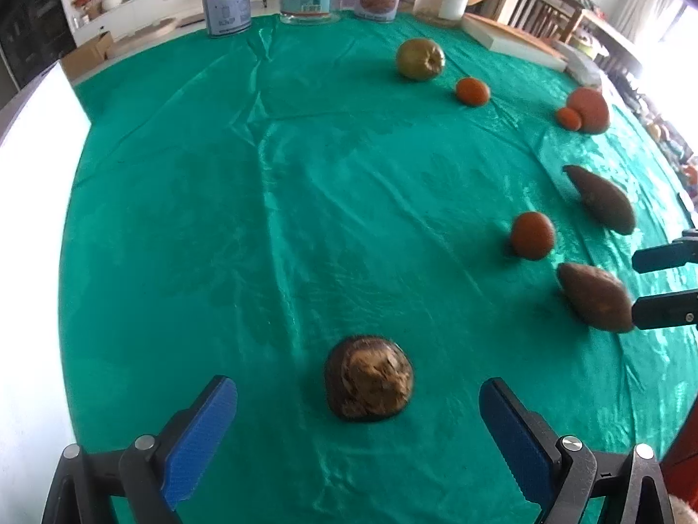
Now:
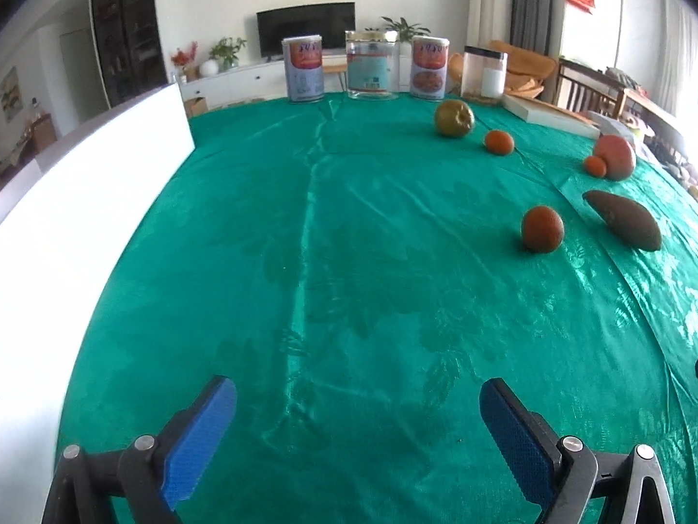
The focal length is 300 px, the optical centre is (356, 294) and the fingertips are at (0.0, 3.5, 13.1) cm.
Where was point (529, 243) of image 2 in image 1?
[519, 251]
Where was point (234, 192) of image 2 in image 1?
[170, 199]
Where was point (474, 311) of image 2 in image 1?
[472, 346]
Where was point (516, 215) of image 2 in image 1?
[500, 202]
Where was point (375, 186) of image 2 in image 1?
[343, 173]
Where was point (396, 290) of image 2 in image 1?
[396, 337]
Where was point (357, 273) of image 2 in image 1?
[352, 319]
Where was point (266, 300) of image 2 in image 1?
[263, 370]
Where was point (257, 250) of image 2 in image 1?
[227, 298]
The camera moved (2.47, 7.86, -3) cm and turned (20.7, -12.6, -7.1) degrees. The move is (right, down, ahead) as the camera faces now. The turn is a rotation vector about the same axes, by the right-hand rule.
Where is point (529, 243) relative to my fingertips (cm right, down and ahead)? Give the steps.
Match in image 1: (519, 251)
Lens distortion: significant, but it mostly cancels in the depth
Without the rotation = (519, 251) rotated by (-20.7, 12.6, 7.1) degrees = (623, 393)
Shift in y = 393 − 243 = 150 px
Pixels from centre = 393 − 294 = 99 px
Depth = (focal length × move down − pixels from centre × move ahead) / shift = (300 × 7.86 − 99 × (-3)) / 150 = (2358 − (-297)) / 150 = 2655 / 150 = 17.7 cm
Right of the camera ≈ 11.7 cm
Down from the camera ≈ -3.5 cm
From the fingertips = (right, down, depth) − fingertips = (11.7, -3.5, 17.7) − (0.0, 3.5, 13.1) = (11.7, -7.0, 4.6) cm
Would closing now pinch that exact spot? no
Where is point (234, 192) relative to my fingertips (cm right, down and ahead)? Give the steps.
Match in image 1: (170, 199)
Lens distortion: significant, but it mostly cancels in the depth
Without the rotation = (170, 199) rotated by (-20.7, 12.6, 7.1) degrees = (263, 299)
Shift in y = 299 − 192 = 107 px
Pixels from centre = 299 − 294 = 5 px
Depth = (focal length × move down − pixels from centre × move ahead) / shift = (300 × 7.86 − 5 × (-3)) / 107 = (2358 − (-15)) / 107 = 2373 / 107 = 22.2 cm
Right of the camera ≈ -10.1 cm
Down from the camera ≈ -8.4 cm
From the fingertips = (right, down, depth) − fingertips = (-10.1, -8.4, 22.2) − (0.0, 3.5, 13.1) = (-10.1, -11.9, 9.1) cm
Would closing now pinch that exact spot? no
